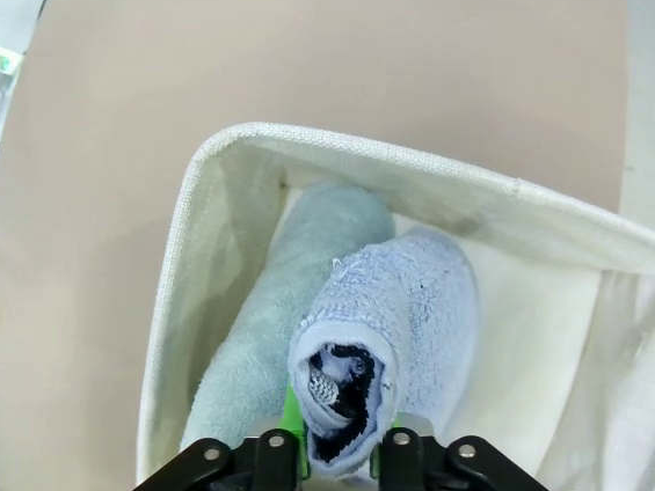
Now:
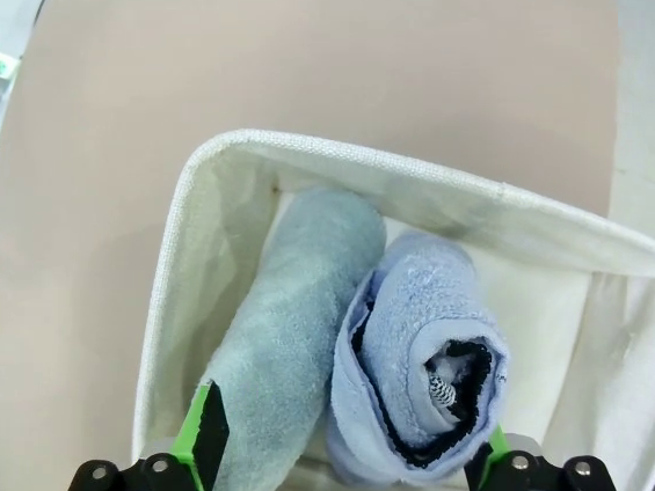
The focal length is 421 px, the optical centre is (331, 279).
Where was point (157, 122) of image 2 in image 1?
[162, 116]
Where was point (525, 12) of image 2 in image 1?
[535, 7]
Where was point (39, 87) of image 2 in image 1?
[43, 82]
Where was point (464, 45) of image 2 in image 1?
[473, 40]
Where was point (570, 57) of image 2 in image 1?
[580, 52]
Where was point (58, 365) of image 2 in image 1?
[62, 362]
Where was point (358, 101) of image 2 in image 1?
[367, 95]
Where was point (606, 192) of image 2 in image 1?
[617, 189]
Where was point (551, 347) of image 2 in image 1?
[561, 346]
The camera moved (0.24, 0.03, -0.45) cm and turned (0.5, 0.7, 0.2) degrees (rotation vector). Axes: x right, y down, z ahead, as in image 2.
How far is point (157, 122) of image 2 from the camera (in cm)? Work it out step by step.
In image 1: (162, 116)
Lens distortion: too large to triangulate
Depth by eye ≈ 31.6 cm
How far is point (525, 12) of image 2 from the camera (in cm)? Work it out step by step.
In image 1: (535, 7)
Lens distortion: too large to triangulate
Depth by eye ≈ 28.2 cm
